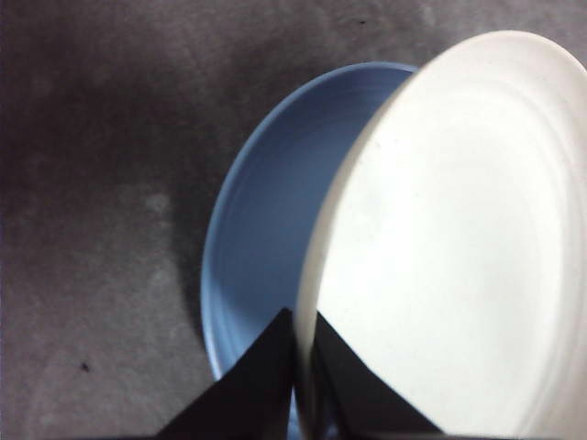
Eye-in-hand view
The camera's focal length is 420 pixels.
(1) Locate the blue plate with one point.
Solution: <265, 212>
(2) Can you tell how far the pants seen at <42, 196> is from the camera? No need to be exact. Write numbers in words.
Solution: Pants not visible
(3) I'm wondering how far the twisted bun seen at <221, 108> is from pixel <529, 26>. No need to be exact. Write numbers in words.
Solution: Not found
